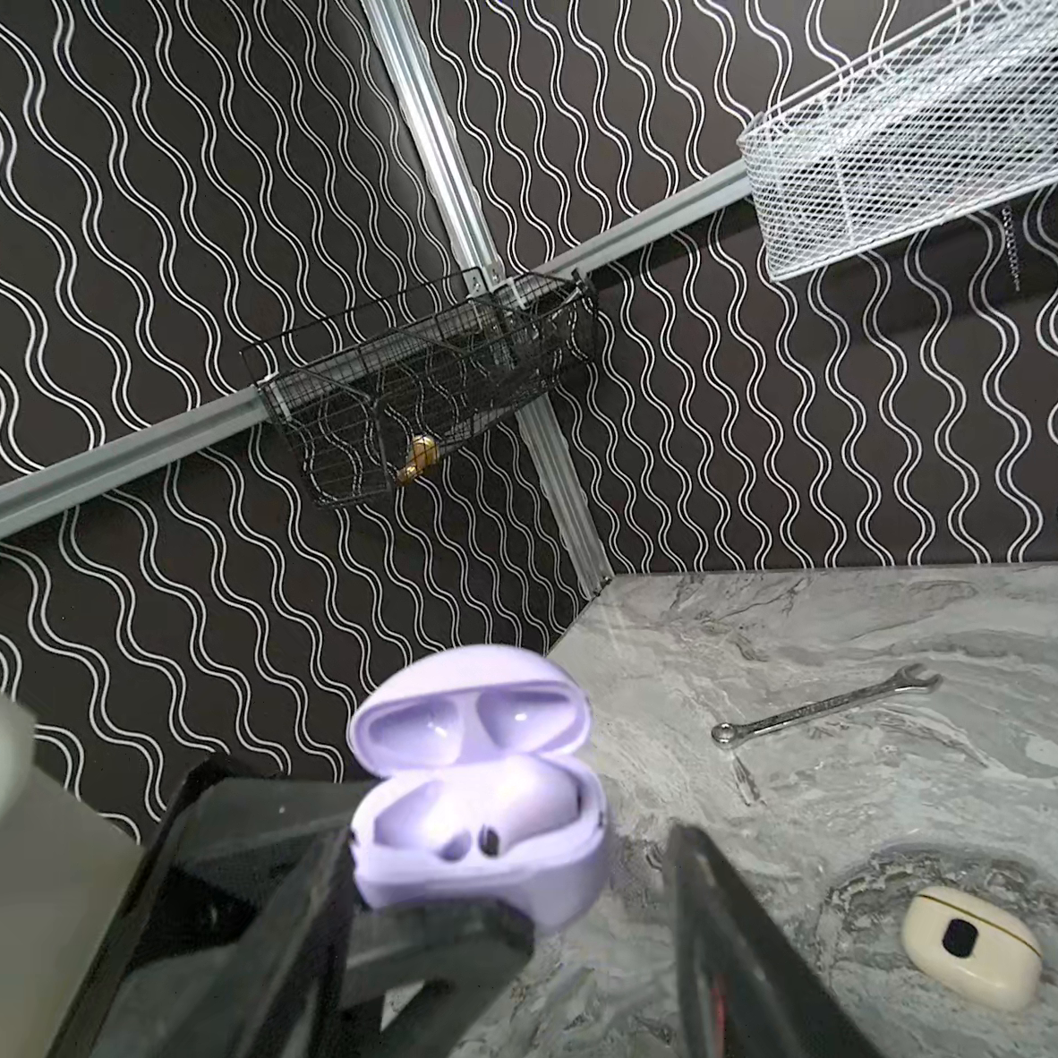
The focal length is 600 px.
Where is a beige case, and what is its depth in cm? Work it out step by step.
Pixel: (972, 945)
Edge pixels: (953, 989), (995, 905)
Apparent size = √((995 - 953)² + (989 - 905)²) = 94 px
Real size ≈ 4.4 cm
Distance = focal length × real size / apparent size = 600 × 4.4 / 94 = 28.1 cm
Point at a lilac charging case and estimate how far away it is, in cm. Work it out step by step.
Pixel: (471, 729)
Edge pixels: (370, 792), (600, 785)
Apparent size = √((600 - 370)² + (792 - 785)²) = 230 px
Real size ≈ 4.4 cm
Distance = focal length × real size / apparent size = 600 × 4.4 / 230 = 11.5 cm
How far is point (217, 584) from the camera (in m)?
0.537
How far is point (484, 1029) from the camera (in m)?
0.373
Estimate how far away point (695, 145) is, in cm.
59.9
